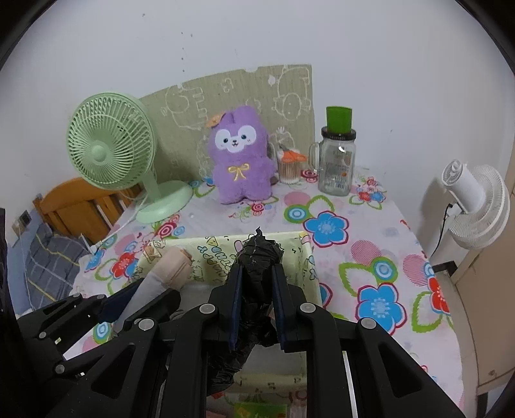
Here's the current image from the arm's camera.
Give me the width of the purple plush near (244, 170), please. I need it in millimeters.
115 millimeters or so.

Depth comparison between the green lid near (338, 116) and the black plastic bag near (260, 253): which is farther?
It's the green lid.

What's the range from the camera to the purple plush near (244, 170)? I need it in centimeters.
The depth is 39.2 centimeters.

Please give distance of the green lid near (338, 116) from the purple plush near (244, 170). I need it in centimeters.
21.6 centimeters or so.

